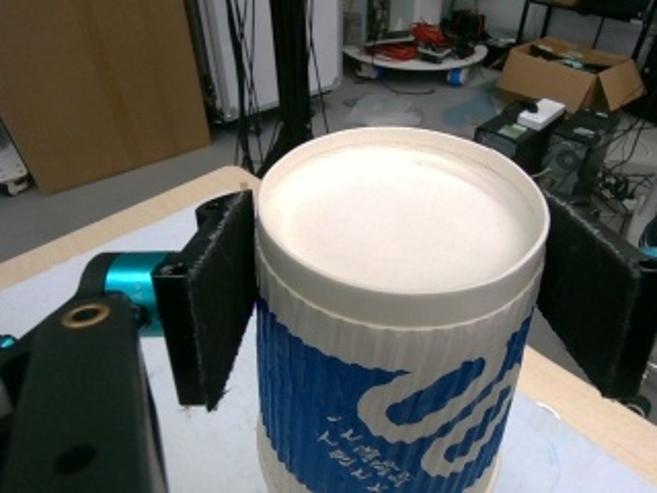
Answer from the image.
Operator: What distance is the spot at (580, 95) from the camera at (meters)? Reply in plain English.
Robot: Relative to the camera, the spot at (580, 95) sits at a depth of 2.11m.
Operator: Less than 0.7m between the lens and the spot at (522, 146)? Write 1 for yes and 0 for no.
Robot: 0
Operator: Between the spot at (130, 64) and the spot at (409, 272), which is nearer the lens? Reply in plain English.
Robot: In this photo, of the spot at (409, 272) and the spot at (130, 64), the one closer to the camera is the spot at (409, 272).
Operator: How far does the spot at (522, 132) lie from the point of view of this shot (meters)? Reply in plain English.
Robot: The camera is separated from the spot at (522, 132) by 1.51m.
